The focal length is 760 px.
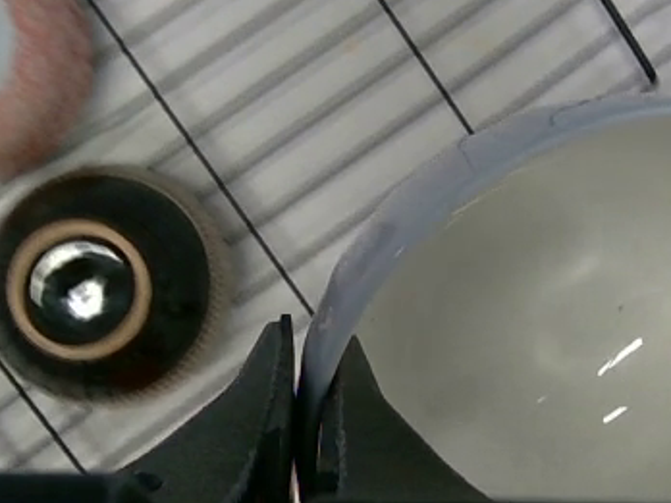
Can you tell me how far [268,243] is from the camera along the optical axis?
0.39 meters

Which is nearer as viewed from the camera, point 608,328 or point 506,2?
point 608,328

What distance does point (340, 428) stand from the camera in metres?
0.09

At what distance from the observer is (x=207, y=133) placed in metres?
0.38

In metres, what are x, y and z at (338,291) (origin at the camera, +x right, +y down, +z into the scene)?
(0.001, 0.006, 0.121)

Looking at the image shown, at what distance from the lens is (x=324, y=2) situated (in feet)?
1.26

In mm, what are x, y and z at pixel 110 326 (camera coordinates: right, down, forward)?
(-88, 29, 297)

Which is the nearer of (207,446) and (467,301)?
(207,446)

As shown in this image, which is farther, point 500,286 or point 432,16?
point 432,16

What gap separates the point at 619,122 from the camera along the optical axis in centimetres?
11.2

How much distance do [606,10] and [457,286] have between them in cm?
29.7

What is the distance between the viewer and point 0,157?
0.33 metres

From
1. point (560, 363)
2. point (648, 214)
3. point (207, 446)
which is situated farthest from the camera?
point (560, 363)

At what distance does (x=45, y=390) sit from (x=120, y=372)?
39mm

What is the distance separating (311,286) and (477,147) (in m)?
0.27

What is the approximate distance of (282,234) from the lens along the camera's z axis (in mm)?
387

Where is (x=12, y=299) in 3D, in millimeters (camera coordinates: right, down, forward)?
(-124, 19, 292)

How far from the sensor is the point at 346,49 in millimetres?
387

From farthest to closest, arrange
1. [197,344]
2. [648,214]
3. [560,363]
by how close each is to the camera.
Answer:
1. [197,344]
2. [560,363]
3. [648,214]

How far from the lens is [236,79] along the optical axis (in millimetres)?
381

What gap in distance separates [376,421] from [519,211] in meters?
0.07

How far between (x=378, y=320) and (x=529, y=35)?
11.35 inches

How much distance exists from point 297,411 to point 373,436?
0.061 ft
